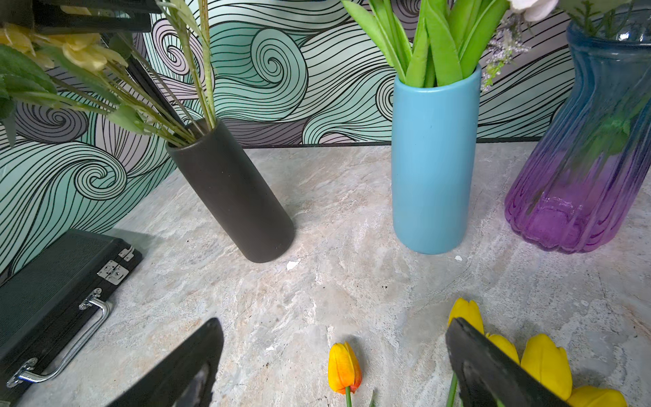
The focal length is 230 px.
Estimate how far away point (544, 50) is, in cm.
36.9
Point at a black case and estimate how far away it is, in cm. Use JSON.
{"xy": [68, 274], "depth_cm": 39.7}
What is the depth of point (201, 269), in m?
0.42
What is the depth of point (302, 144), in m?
0.67
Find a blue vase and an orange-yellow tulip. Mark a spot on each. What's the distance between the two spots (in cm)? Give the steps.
Blue vase: at (435, 113), depth ≈ 20.2 cm
Orange-yellow tulip: at (344, 372), depth ≈ 23.6 cm
Difference across the image ≈ 25.0 cm
Depth difference = 23.6 − 20.2 = 3.4 cm
Distance = √(difference across the image² + depth difference²) = √(25.0² + 3.4²) = 25.2 cm
